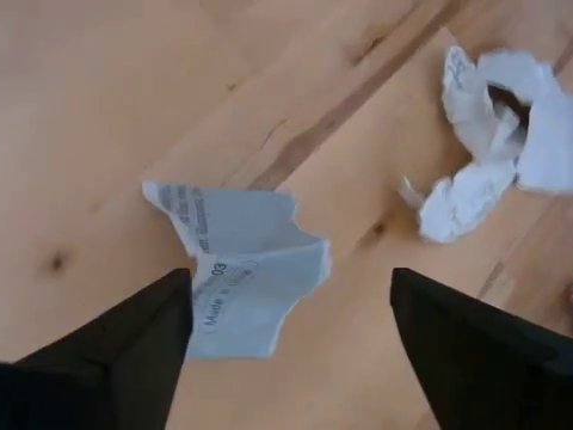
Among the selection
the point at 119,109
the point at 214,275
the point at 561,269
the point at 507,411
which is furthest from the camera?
the point at 561,269

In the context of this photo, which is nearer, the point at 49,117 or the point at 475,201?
the point at 49,117

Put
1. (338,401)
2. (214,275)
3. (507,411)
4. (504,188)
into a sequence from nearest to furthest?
1. (507,411)
2. (214,275)
3. (338,401)
4. (504,188)

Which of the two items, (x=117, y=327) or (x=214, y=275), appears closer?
(x=117, y=327)

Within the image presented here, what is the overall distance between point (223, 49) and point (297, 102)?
1.58 inches

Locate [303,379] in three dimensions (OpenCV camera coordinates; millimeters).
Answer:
(8, 74, 174)

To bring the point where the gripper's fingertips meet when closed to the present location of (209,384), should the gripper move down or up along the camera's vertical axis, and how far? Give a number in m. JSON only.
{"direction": "down", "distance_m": 0.050}

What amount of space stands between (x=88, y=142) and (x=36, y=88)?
0.027 m

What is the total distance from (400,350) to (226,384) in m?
0.088

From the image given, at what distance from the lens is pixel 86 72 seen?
5.78 inches

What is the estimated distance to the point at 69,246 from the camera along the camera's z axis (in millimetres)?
141

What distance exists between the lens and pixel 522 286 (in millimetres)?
225

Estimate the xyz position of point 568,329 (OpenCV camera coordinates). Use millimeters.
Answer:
(165, 67, 236)

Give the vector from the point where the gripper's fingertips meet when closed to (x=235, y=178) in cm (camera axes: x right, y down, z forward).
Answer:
(-2.5, -3.6, 5.7)

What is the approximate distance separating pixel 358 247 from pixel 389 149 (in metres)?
0.052

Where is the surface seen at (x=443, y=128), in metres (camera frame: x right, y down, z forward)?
(0.082, -0.046, 0.210)

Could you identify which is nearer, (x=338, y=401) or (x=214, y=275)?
(x=214, y=275)

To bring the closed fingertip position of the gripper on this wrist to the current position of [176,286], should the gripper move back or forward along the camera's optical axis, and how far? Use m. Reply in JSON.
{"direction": "back", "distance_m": 0.022}

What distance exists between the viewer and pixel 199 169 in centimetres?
16.2

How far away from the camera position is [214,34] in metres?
0.167

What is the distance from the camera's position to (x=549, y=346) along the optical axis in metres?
0.066

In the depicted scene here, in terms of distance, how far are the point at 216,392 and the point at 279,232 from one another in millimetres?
73

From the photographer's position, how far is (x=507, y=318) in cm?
7.7

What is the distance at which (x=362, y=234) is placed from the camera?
7.42 inches

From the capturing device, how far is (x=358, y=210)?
0.189 m

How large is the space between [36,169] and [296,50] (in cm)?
12.2

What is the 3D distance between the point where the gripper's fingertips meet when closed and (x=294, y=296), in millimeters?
42
